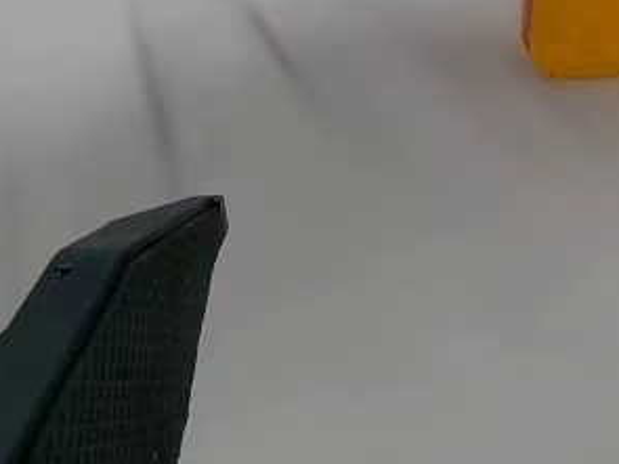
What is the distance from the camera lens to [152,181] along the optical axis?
29.6 centimetres

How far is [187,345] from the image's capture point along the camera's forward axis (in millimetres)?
93

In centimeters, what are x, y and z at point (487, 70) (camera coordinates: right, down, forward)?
(7.1, -6.5, 32.1)

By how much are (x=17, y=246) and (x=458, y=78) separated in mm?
169

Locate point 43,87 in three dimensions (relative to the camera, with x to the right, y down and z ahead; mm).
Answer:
(-103, -57, 333)

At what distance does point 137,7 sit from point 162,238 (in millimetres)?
298

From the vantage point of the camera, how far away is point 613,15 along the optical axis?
28.9 centimetres

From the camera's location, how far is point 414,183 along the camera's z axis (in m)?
0.28

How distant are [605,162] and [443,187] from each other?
0.06m

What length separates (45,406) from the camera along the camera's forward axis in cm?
6.6

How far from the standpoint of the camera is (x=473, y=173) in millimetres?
285

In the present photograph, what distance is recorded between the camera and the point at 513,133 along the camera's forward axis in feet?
0.97

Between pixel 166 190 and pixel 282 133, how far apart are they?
0.152 ft

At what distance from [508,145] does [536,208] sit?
0.105 ft

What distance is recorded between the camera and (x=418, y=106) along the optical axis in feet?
1.02

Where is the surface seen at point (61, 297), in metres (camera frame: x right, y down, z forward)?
(-0.021, 0.005, 0.076)

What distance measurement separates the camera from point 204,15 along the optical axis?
35.6cm
